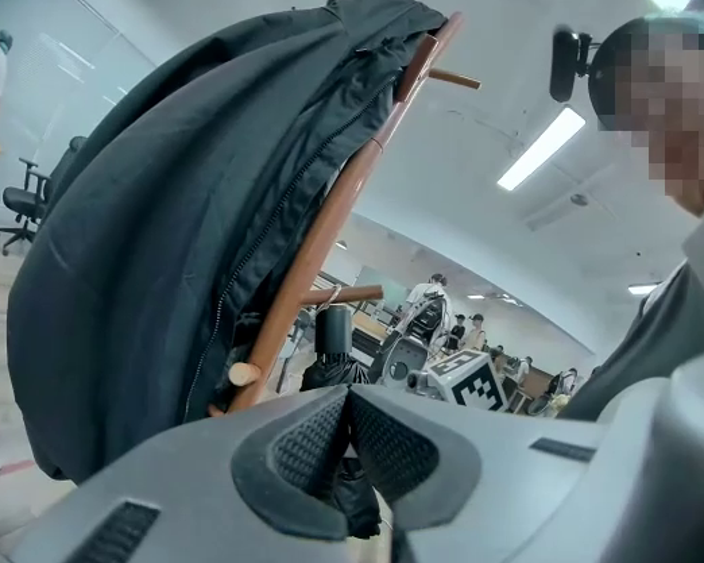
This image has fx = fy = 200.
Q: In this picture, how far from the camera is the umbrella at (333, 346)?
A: 20.4 cm
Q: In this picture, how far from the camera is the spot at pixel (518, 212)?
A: 279.5 cm
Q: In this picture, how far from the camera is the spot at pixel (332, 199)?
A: 21.3 cm
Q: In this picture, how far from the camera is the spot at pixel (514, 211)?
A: 282.0 cm
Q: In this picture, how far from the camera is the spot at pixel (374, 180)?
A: 320.4 cm
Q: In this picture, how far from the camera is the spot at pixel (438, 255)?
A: 316.1 cm
